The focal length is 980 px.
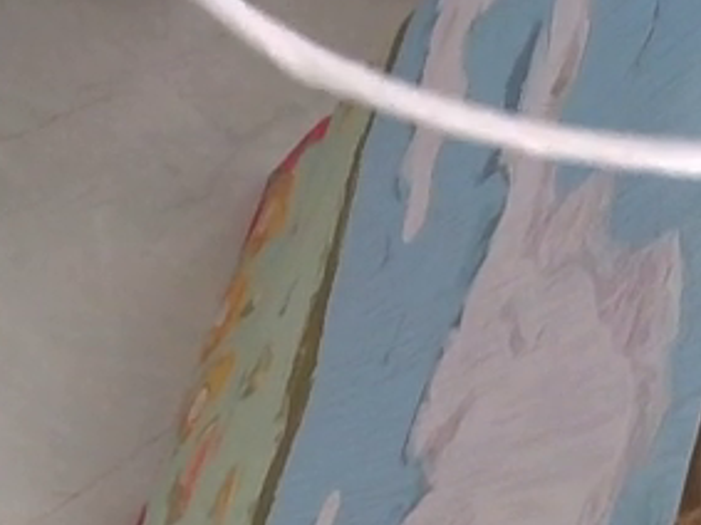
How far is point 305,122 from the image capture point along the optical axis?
40.7cm

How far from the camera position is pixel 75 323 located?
33.8cm

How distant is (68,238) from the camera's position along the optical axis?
346mm

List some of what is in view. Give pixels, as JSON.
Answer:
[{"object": "gift bag", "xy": [523, 476]}]

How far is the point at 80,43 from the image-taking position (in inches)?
14.71

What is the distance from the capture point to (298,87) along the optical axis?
410 mm

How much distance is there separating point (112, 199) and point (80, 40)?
65 mm

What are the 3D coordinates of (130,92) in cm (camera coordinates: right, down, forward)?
(-8.5, -6.5, 37.6)

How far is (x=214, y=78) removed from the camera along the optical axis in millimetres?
394

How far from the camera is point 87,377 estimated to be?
0.333 m

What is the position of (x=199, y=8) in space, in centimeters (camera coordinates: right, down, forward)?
(-6.2, -10.3, 40.2)

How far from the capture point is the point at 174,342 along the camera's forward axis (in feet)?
1.152
